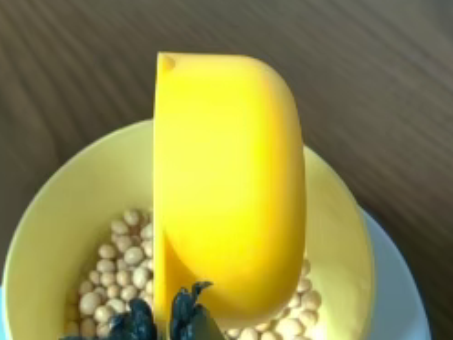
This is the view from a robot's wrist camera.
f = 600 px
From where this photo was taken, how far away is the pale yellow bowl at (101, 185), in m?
0.235 meters.
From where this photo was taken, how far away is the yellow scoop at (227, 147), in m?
0.111 meters.
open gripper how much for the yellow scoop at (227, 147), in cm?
3.0 centimeters.
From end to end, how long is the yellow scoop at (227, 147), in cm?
5.6 centimeters.
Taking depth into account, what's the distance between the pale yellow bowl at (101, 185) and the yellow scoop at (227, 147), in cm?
12.9 centimeters.
